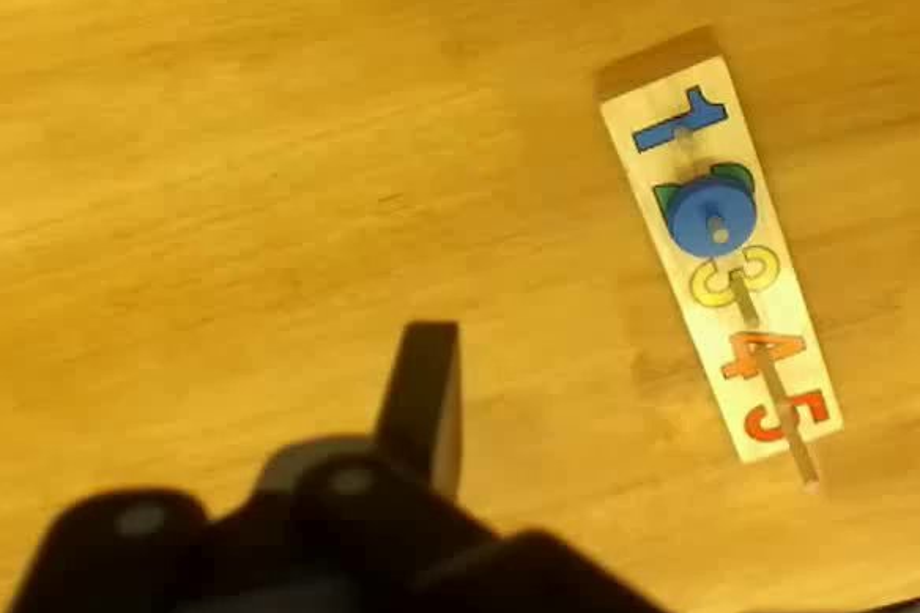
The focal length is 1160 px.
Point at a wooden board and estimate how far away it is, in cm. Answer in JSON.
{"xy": [656, 71], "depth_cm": 47.2}
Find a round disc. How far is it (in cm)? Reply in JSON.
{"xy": [709, 218], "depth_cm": 49.4}
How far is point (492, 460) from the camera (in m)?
0.569
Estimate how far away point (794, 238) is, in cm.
52.1
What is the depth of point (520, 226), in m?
0.500
